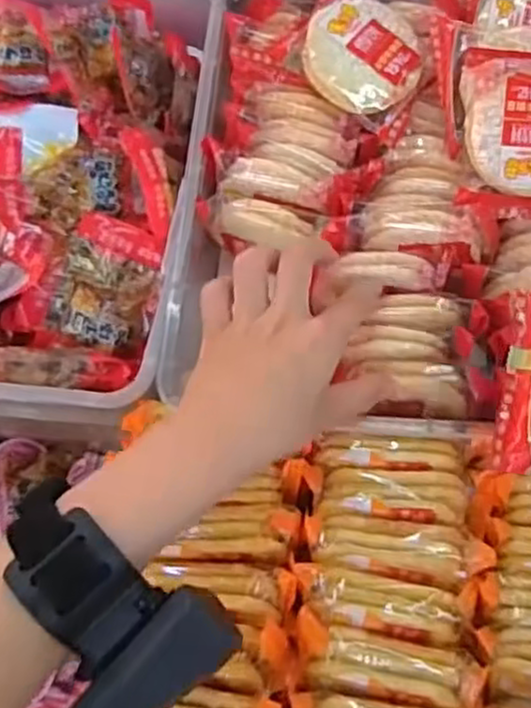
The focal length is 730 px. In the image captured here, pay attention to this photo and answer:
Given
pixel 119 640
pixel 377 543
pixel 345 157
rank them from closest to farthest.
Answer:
1. pixel 119 640
2. pixel 377 543
3. pixel 345 157

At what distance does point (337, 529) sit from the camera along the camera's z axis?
0.40m

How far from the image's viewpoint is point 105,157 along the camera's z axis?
0.48m

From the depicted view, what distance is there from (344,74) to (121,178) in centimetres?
16.0

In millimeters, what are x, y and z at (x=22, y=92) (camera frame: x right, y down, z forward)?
(-160, -175, 489)

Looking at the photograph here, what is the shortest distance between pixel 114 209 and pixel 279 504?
21.5 centimetres

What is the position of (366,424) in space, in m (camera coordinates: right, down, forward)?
(0.057, 0.038, 0.410)

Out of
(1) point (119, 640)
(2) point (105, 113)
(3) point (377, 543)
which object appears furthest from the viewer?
(2) point (105, 113)

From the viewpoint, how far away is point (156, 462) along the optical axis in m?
0.34

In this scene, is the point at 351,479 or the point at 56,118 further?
the point at 56,118

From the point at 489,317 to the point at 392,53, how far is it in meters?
0.17

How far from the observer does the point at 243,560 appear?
1.339 ft

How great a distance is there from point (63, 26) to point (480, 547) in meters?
0.43

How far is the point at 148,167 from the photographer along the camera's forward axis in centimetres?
44.9

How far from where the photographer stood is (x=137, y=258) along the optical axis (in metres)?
0.47

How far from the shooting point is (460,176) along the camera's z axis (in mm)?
435

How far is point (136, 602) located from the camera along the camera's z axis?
321mm

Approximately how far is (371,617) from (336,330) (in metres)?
0.15

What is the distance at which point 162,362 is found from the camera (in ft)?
1.37

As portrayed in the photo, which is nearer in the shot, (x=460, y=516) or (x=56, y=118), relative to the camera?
(x=460, y=516)

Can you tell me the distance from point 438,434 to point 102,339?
0.21m

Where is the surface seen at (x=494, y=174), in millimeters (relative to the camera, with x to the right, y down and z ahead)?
(136, -106, 411)
